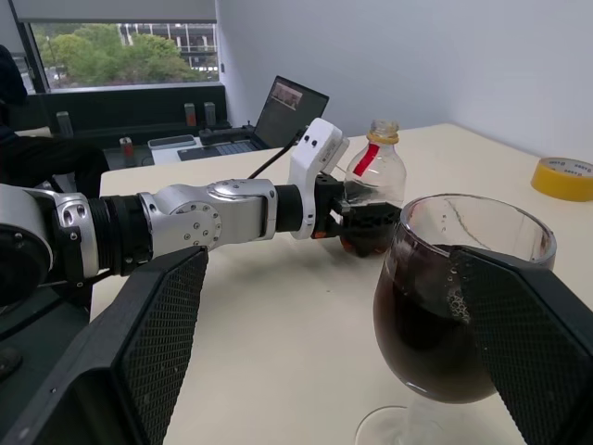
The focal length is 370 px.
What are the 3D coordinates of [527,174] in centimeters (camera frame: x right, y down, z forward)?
(40.0, -8.3, 60.8)

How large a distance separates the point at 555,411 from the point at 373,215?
0.31 meters

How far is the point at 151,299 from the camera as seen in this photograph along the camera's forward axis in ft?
0.22

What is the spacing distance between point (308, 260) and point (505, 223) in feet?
0.80

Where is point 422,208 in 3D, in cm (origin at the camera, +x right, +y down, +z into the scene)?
(6.5, -0.8, 18.0)

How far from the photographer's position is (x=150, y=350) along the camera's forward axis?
0.217 feet

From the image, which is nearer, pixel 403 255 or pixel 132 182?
pixel 403 255

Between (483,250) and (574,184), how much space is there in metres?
0.56

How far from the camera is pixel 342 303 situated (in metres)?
0.34

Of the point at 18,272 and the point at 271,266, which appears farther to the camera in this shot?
the point at 271,266

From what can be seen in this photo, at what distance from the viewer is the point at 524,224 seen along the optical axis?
0.16 meters

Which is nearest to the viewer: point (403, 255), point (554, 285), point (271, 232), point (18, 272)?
point (554, 285)

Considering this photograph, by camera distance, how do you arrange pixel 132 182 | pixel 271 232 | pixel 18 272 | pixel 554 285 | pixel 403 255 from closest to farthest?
pixel 554 285 → pixel 403 255 → pixel 18 272 → pixel 271 232 → pixel 132 182

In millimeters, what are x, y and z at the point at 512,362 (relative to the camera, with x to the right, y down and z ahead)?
(46, 29, 75)

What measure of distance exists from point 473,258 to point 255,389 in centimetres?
21.9

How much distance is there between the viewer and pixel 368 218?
0.37 meters

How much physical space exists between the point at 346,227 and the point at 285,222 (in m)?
0.06

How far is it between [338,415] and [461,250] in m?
0.20

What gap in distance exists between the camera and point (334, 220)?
1.232 ft

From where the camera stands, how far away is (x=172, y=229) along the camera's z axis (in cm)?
29.0

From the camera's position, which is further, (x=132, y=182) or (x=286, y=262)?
(x=132, y=182)

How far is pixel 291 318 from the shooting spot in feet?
1.06

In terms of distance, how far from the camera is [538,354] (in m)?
0.07
